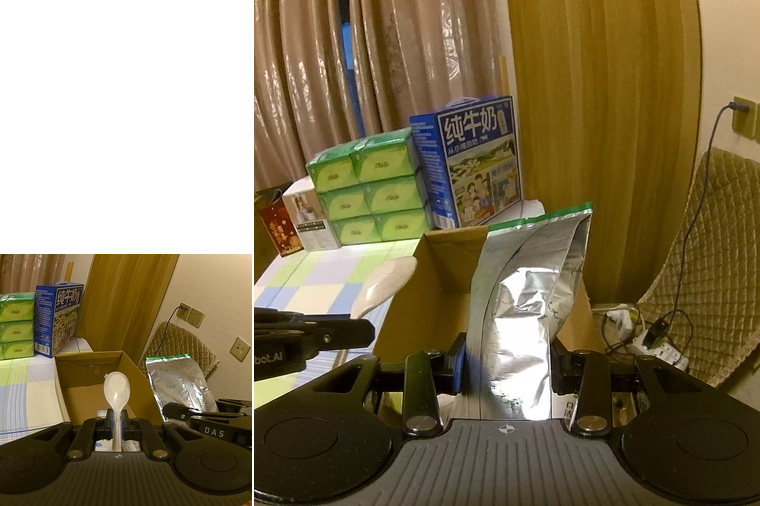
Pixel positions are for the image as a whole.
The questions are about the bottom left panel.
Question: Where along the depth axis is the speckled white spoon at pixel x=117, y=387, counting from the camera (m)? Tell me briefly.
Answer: From the lens, the speckled white spoon at pixel x=117, y=387 is about 0.171 m away.

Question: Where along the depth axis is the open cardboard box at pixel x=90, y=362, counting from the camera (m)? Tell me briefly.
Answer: From the lens, the open cardboard box at pixel x=90, y=362 is about 0.408 m away.

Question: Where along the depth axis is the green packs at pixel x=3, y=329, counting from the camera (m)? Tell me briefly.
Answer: From the lens, the green packs at pixel x=3, y=329 is about 0.344 m away.

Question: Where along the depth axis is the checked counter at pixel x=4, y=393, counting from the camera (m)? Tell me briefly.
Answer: From the lens, the checked counter at pixel x=4, y=393 is about 0.329 m away.

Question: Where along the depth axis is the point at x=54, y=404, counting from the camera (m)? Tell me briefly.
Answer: From the lens, the point at x=54, y=404 is about 0.377 m away.

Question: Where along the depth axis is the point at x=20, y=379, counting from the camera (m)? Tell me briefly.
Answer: From the lens, the point at x=20, y=379 is about 0.392 m away.

